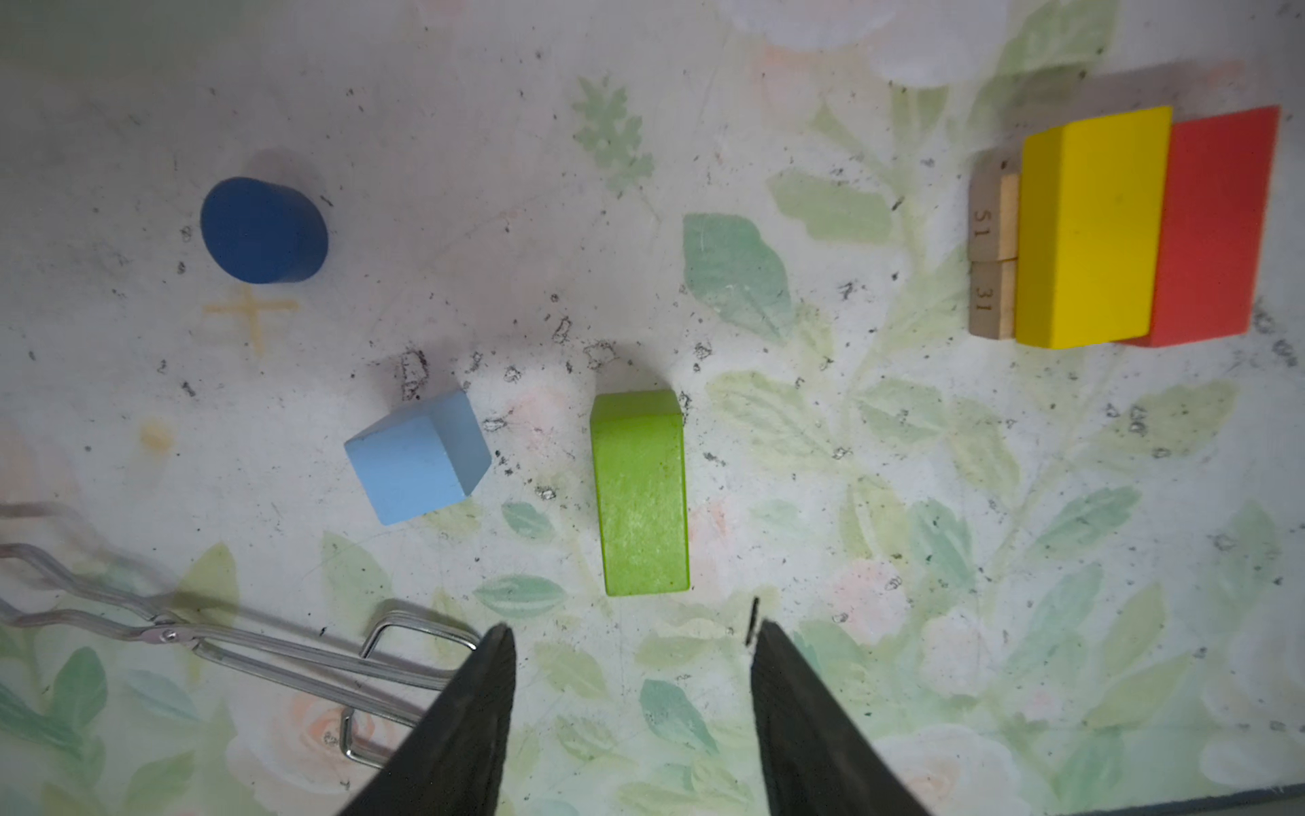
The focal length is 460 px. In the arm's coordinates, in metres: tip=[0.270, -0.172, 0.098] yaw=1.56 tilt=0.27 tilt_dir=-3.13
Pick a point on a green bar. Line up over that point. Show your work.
Green bar: at (636, 423)
Where the gripper would land: (632, 521)
Offset right in the image ≈ 0.002 m
Offset up in the image ≈ 0.032 m
Image right, in the arm's axes = (cos(yaw), sin(yaw)) = (cos(1.56), sin(1.56)) = (0.011, 1.000)
Image up, in the arm's axes = (-sin(yaw), cos(yaw)) = (-1.000, 0.011)
Move = offset right · image right + offset up · image up = 0.002 · (0.011, 1.000) + 0.032 · (-1.000, 0.011) = (-0.032, 0.002) m
Target = tip + move = (0.270, -0.172) + (-0.032, 0.002) = (0.238, -0.170) m
Length of the move = √((-0.032)² + 0.002²) = 0.032 m
Lined up before moving (within 0.02 m)? 0.032 ≥ 0.02, so no
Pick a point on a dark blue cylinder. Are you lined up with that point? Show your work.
Dark blue cylinder: at (260, 222)
Where the gripper would land: (632, 521)
Offset right in the image ≈ -0.116 m
Offset up in the image ≈ 0.090 m
Image right, in the arm's axes = (cos(yaw), sin(yaw)) = (cos(1.56), sin(1.56)) = (0.011, 1.000)
Image up, in the arm's axes = (-sin(yaw), cos(yaw)) = (-1.000, 0.011)
Move = offset right · image right + offset up · image up = -0.116 · (0.011, 1.000) + 0.090 · (-1.000, 0.011) = (-0.091, -0.115) m
Target = tip + move = (0.270, -0.172) + (-0.091, -0.115) = (0.179, -0.287) m
Length of the move = √((-0.091)² + (-0.115)²) = 0.147 m
Lined up (within 0.02 m)? 0.147 ≥ 0.02, so no
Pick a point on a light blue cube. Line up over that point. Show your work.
Light blue cube: at (419, 457)
Where the gripper would land: (632, 521)
Offset right in the image ≈ -0.067 m
Offset up in the image ≈ 0.022 m
Image right, in the arm's axes = (cos(yaw), sin(yaw)) = (cos(1.56), sin(1.56)) = (0.011, 1.000)
Image up, in the arm's axes = (-sin(yaw), cos(yaw)) = (-1.000, 0.011)
Move = offset right · image right + offset up · image up = -0.067 · (0.011, 1.000) + 0.022 · (-1.000, 0.011) = (-0.023, -0.067) m
Target = tip + move = (0.270, -0.172) + (-0.023, -0.067) = (0.247, -0.239) m
Length of the move = √((-0.023)² + (-0.067)²) = 0.071 m
Lined up before moving (within 0.02 m)? 0.071 ≥ 0.02, so no
